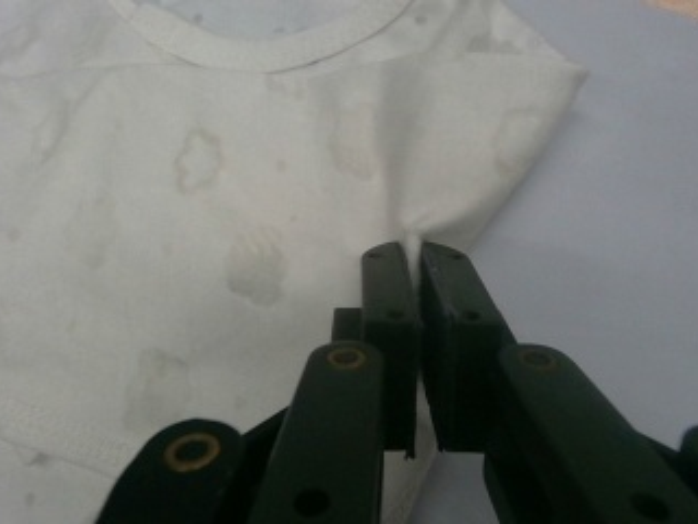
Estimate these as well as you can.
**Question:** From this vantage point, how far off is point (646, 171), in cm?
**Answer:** 11.1 centimeters.

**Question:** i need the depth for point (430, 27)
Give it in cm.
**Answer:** 12.6 centimeters.

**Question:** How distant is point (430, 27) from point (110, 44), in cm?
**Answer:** 9.2 centimeters.

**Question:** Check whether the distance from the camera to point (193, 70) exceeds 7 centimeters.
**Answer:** Yep.

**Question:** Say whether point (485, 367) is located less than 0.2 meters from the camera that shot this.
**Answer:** Yep.

